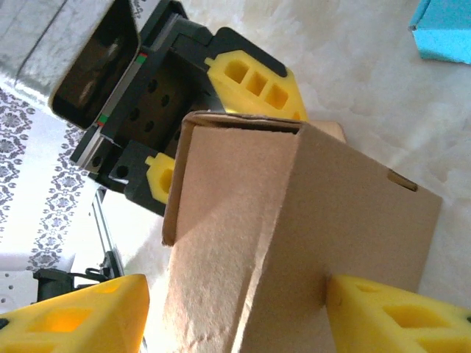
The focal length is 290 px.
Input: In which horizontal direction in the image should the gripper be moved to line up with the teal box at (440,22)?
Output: right
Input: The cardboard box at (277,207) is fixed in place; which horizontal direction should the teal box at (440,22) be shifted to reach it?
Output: left
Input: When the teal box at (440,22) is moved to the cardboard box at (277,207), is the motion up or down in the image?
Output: down
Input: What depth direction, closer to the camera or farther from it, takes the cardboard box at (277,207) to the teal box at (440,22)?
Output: farther
